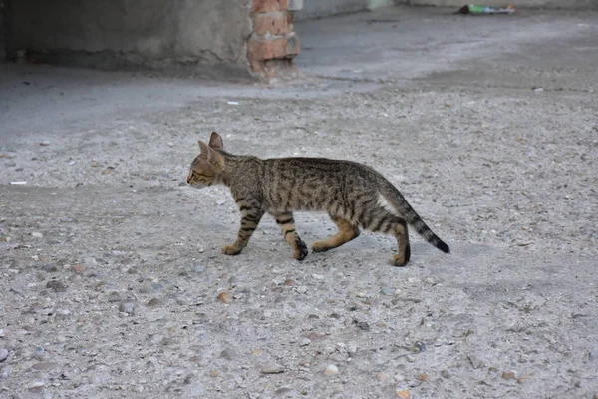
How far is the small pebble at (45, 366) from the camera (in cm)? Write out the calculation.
Edges: (32, 366), (56, 366)
Physical size ≈ 10.1 cm
Size in pixels = 56 − 32 = 24 px
Focal length ≈ 790 px
Distance from the camera = focal length × physical size ÷ size in pixels = 790 × 10.1 ÷ 24 = 332.5 cm
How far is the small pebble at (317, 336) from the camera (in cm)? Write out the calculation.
Edges: (307, 337), (325, 334)
Physical size ≈ 8.1 cm
Size in pixels = √((325 − 307)² + (337 − 334)²) = 18 px
Distance from the camera = focal length × physical size ÷ size in pixels = 790 × 8.1 ÷ 18 = 355.5 cm
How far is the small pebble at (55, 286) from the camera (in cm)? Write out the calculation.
Edges: (47, 282), (65, 290)
Physical size ≈ 9.8 cm
Size in pixels = √((65 − 47)² + (290 − 282)²) = 20 px
Distance from the camera = focal length × physical size ÷ size in pixels = 790 × 9.8 ÷ 20 = 387.1 cm
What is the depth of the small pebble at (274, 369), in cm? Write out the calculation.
Edges: (260, 370), (284, 368)
Physical size ≈ 9.7 cm
Size in pixels = √((284 − 260)² + (370 − 368)²) = 24 px
Distance from the camera = focal length × physical size ÷ size in pixels = 790 × 9.7 ÷ 24 = 319.3 cm
